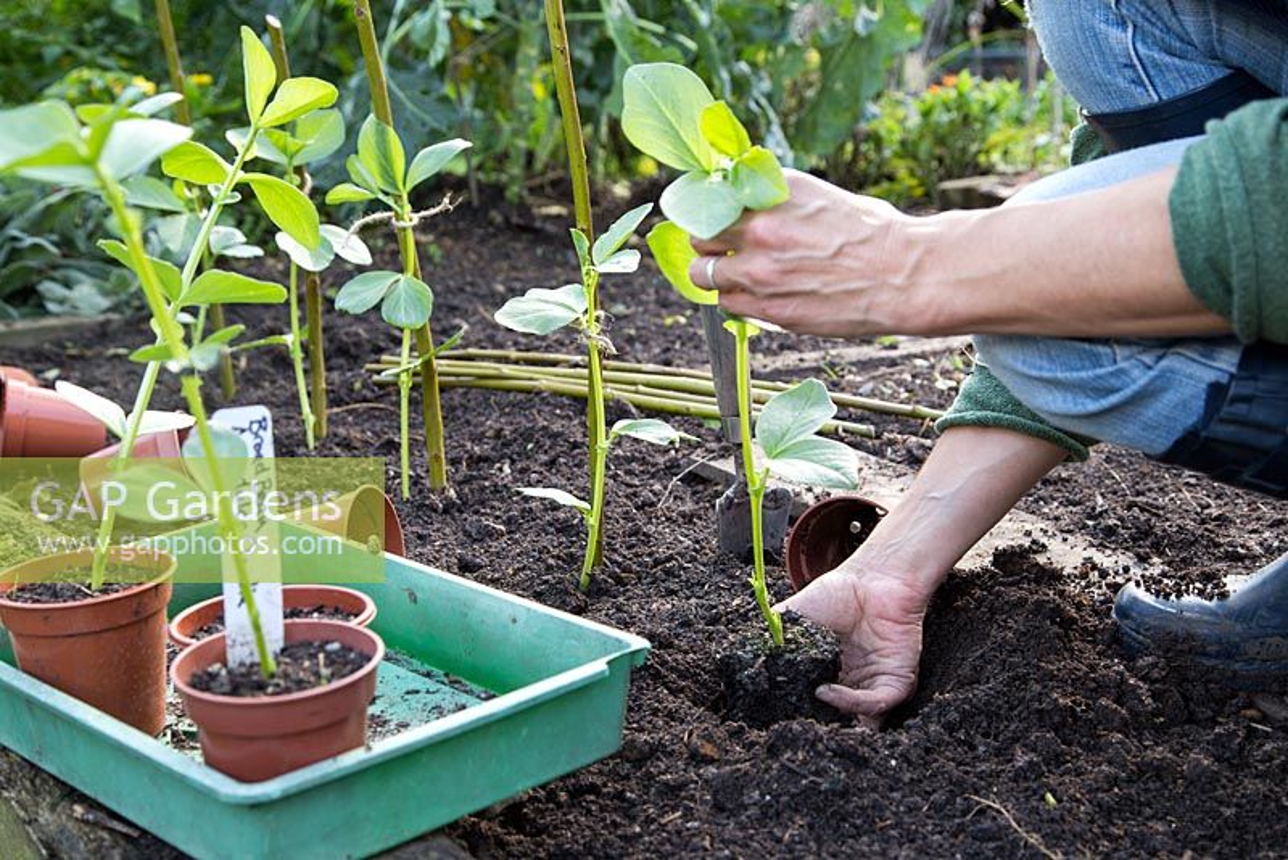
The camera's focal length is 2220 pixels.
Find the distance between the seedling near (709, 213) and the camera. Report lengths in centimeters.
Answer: Around 111.2 centimeters.
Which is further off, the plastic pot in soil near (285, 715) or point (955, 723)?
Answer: Point (955, 723).
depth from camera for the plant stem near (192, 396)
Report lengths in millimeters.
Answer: Around 1013 millimeters.
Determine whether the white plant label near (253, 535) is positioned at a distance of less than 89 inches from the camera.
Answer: Yes.
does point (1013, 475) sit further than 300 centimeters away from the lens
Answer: No.
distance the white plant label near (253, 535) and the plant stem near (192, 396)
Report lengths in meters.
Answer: Around 0.091 meters.
